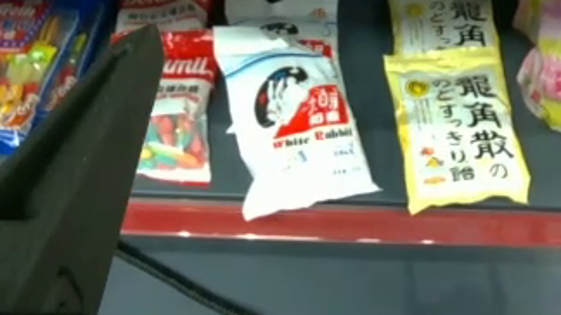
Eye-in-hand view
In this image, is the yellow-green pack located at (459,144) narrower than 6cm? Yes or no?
no
